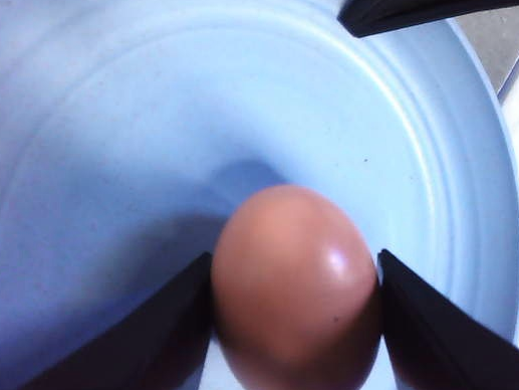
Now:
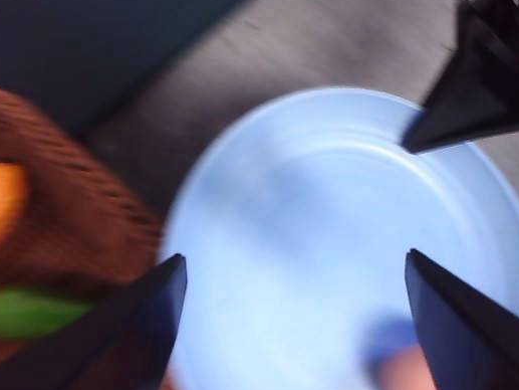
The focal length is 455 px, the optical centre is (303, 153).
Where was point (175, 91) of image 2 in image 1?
out of view
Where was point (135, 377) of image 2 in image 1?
on the gripper
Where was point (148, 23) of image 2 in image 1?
out of view
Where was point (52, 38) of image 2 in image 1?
out of view
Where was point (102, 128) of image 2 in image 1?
out of view
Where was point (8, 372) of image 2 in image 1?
on the gripper
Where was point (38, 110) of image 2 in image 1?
out of view
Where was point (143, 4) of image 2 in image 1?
out of view
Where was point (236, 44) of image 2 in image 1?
out of view
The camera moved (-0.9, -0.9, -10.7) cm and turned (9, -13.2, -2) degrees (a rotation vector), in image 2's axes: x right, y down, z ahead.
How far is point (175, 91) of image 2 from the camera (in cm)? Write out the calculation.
Same point in image 1: out of view, so can't triangulate
Depth ≈ 34.3 cm
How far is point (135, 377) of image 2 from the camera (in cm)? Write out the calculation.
Same point in image 1: it moves with the camera, so can't triangulate
Depth ≈ 9.3 cm
